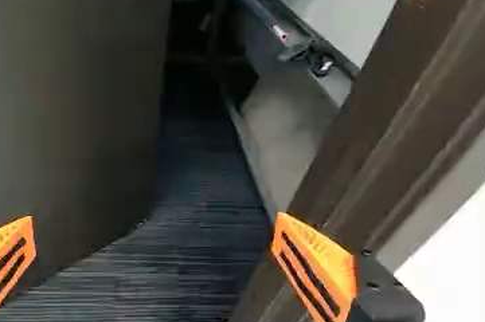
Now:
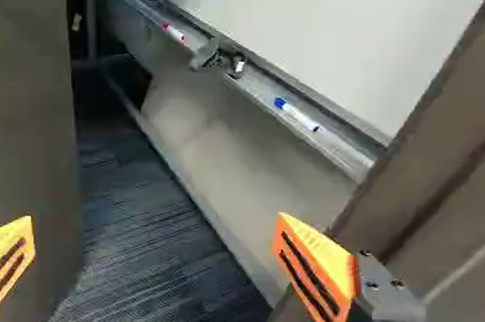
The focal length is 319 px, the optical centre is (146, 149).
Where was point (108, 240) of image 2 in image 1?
[172, 207]
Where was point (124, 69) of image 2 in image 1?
[238, 70]
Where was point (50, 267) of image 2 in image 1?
[116, 199]
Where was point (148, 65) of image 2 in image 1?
[256, 65]
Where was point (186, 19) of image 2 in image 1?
[293, 20]
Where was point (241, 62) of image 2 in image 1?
[328, 62]
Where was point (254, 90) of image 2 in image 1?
[333, 89]
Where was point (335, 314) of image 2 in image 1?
on the gripper
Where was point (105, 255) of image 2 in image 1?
[165, 217]
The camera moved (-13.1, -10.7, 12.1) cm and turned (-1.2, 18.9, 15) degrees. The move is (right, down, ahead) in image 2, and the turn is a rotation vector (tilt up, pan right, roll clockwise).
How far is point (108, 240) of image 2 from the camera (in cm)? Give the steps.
In image 1: (172, 207)
Lens distortion: small
Corrected for the turn = (172, 207) rotated by (1.2, -18.9, -15) degrees = (80, 206)
Parallax in y = 206 - 240 = -34 px
Pixels from centre = 206 - 149 = 57 px
Depth = (focal length × move down - pixels from centre × move ahead) / parallax = (319 × (-10.7) - 57 × 12.1) / (-34) = (-3413.3 - 689.7) / (-34) = -4103 / (-34) = 120.7 cm
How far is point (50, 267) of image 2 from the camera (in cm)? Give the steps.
In image 1: (116, 199)
Lens distortion: small
Corrected for the turn = (116, 199) rotated by (1.2, -18.9, -15) degrees = (19, 217)
Parallax in y = 217 - 267 = -50 px
Pixels from centre = 217 - 149 = 68 px
Depth = (focal length × move down - pixels from centre × move ahead) / parallax = (319 × (-10.7) - 68 × 12.1) / (-50) = (-3413.3 - 822.8) / (-50) = -4236.1 / (-50) = 84.7 cm
